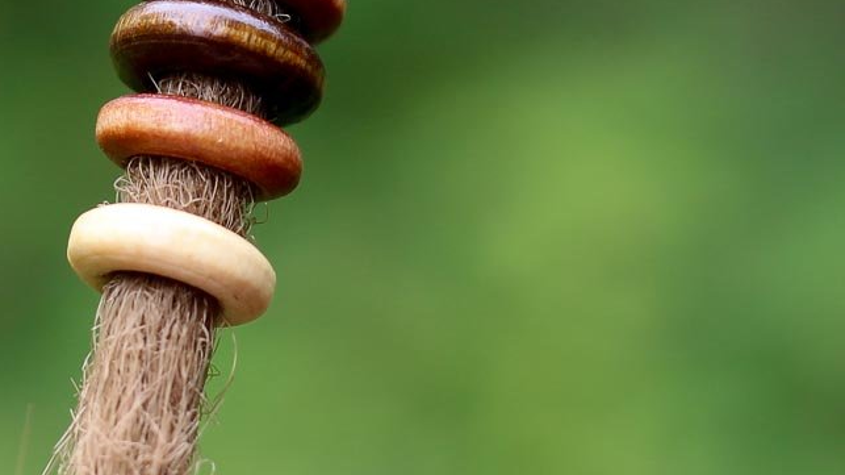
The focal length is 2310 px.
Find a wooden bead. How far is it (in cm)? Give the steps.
Position in the image: (174, 255)
Opposite edges: (71, 229), (274, 284)
Size in the image = sqrt((274 - 71)**2 + (284 - 229)**2) = 210 px
Real size ~ 1.1 cm
Depth = focal length * real size / size in the image = 2310 * 1.1 / 210 = 12.1 cm
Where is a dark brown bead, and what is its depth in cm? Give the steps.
Position in the image: (218, 51)
Opposite edges: (116, 28), (323, 78)
Size in the image = sqrt((323 - 116)**2 + (78 - 28)**2) = 213 px
Real size ~ 1.2 cm
Depth = focal length * real size / size in the image = 2310 * 1.2 / 213 = 13.0 cm
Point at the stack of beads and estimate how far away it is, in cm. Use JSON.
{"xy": [222, 57], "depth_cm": 12.9}
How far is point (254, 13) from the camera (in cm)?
13.0
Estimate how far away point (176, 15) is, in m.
0.130
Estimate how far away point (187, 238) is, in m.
0.125
